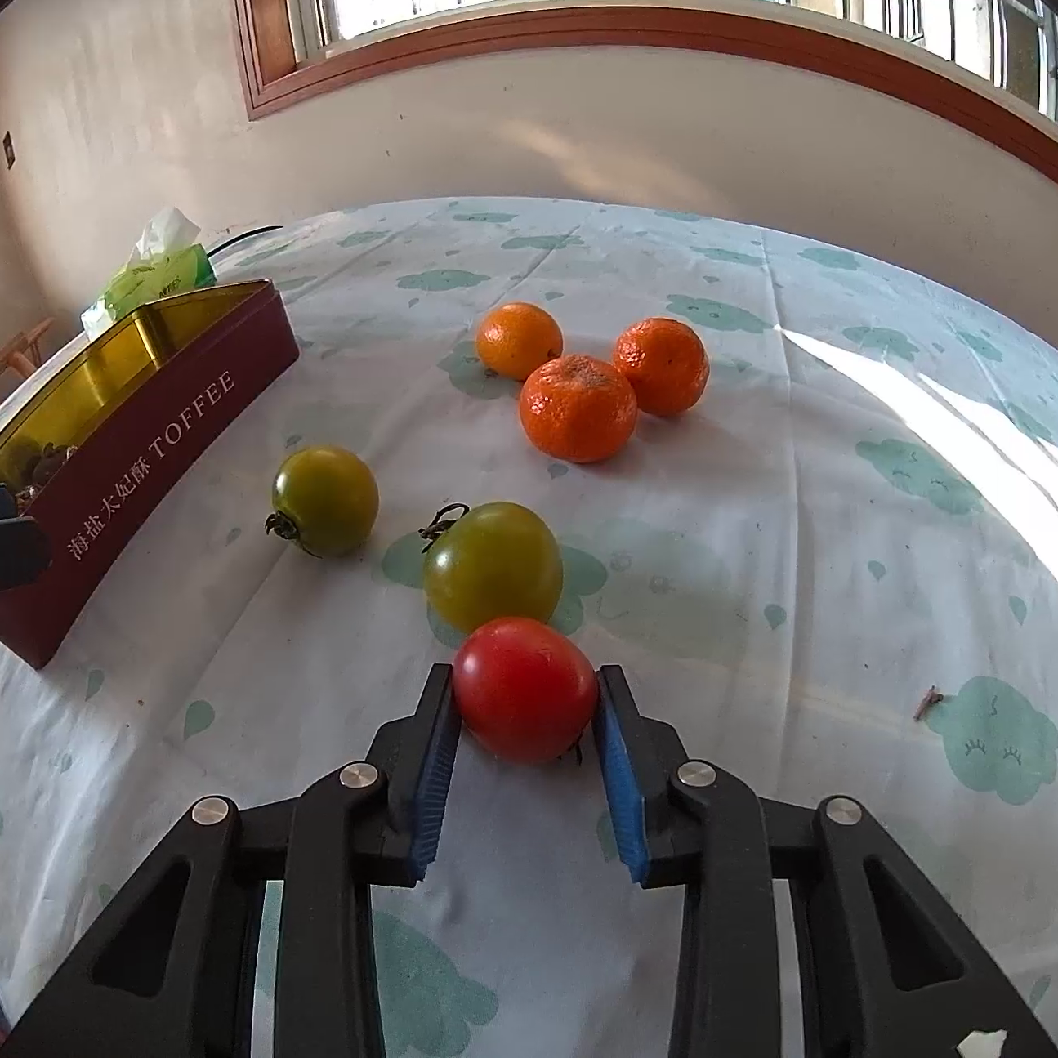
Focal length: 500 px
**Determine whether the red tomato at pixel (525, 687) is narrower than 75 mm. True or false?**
True.

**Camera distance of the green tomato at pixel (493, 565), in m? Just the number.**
0.121

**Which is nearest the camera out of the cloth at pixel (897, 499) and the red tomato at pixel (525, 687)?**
red tomato

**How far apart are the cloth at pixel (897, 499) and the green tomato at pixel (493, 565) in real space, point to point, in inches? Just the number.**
6.5

